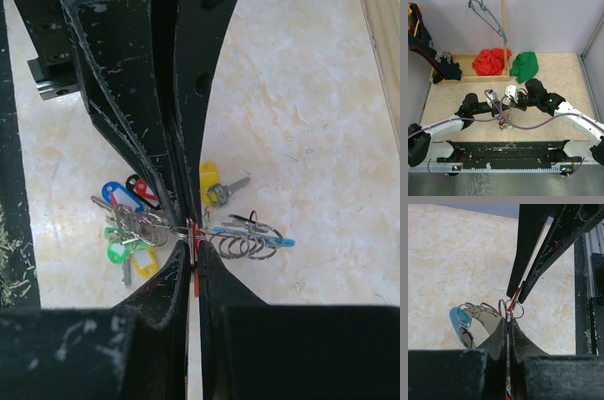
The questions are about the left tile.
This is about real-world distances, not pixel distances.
1. Tell me the distance between the spot at <219, 266> and the spot at <224, 302>.
3.1cm
2. Let me know whether the spot at <61, 330> is farther from the camera than 6cm.
no
3. Roughly how far is the spot at <246, 26> from the spot at <362, 165> in the actual scene?
21.5cm
